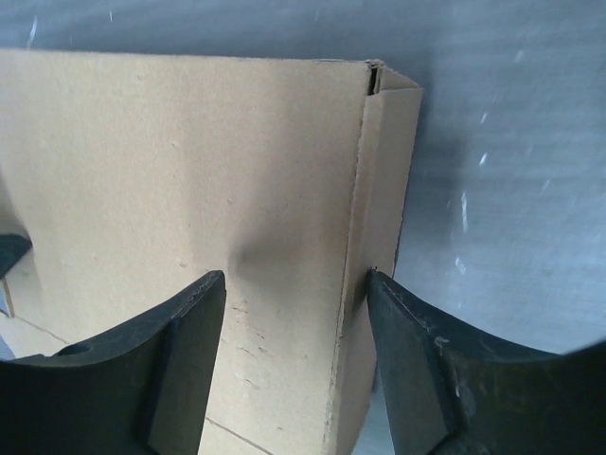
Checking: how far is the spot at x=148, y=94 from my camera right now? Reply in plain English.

Estimated at 148 mm.

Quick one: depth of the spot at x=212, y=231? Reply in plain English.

Its depth is about 153 mm.

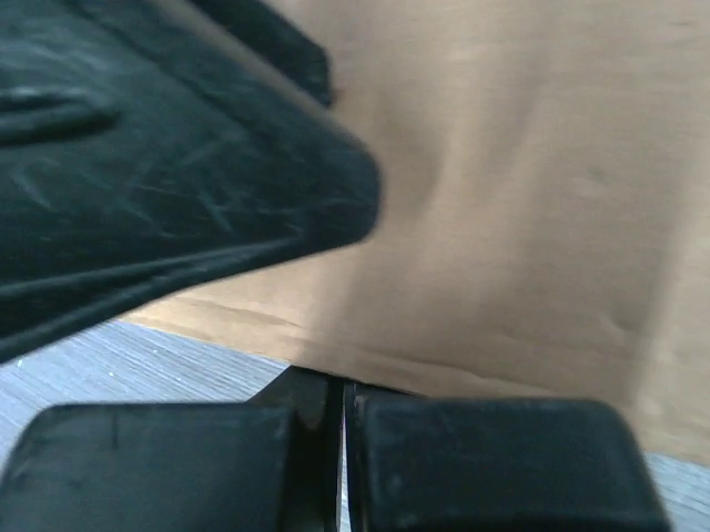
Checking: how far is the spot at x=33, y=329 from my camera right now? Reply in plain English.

Estimated at 50 mm.

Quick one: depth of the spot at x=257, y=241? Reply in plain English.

Its depth is about 58 mm.

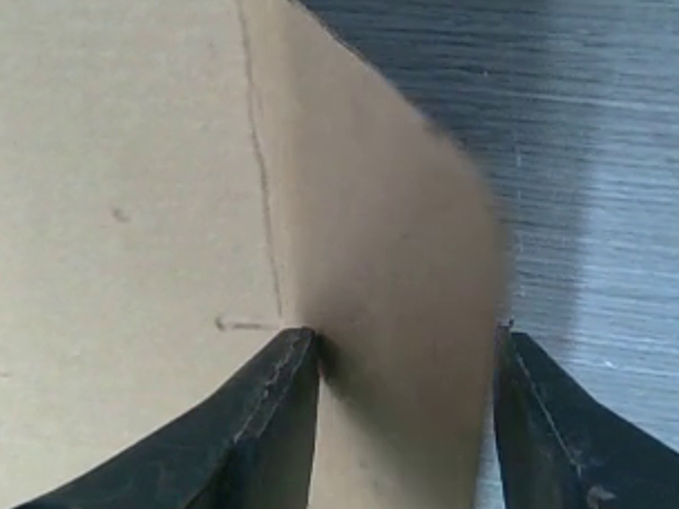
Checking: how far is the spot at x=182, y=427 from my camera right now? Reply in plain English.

Estimated at 102 mm.

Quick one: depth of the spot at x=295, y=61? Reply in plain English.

Its depth is about 225 mm.

